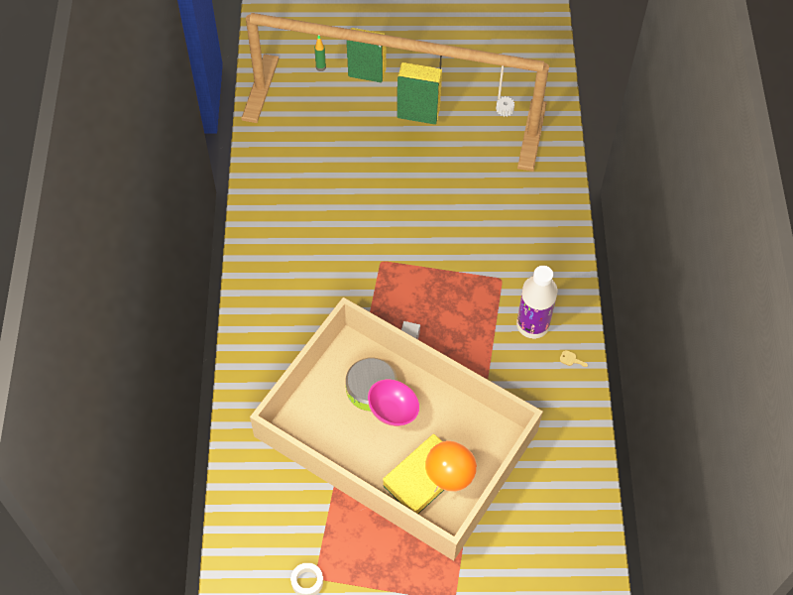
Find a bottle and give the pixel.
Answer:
(537, 303)

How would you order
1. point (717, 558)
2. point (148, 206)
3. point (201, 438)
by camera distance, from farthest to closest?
point (201, 438)
point (148, 206)
point (717, 558)

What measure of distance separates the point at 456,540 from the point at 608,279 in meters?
1.47

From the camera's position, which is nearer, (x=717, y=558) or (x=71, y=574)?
(x=71, y=574)

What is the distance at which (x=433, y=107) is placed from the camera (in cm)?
227.9

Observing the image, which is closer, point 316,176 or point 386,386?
point 386,386

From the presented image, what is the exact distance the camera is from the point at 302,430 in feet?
6.69

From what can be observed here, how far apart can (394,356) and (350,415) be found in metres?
0.13

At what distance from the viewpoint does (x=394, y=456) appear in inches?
79.46

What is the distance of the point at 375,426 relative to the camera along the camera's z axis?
2.04 metres

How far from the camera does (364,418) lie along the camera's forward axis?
2.05 m

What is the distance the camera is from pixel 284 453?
2.01 meters

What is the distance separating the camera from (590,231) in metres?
2.24

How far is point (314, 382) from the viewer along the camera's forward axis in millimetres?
2084

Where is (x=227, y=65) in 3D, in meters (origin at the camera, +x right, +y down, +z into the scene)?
(-0.478, -0.654, 3.559)

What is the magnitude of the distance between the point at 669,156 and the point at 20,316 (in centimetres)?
145.2

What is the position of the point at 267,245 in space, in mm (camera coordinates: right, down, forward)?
(-229, -92, 2224)

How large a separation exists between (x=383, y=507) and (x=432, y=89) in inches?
29.91

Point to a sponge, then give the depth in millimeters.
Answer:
[366, 59], 2262 millimeters
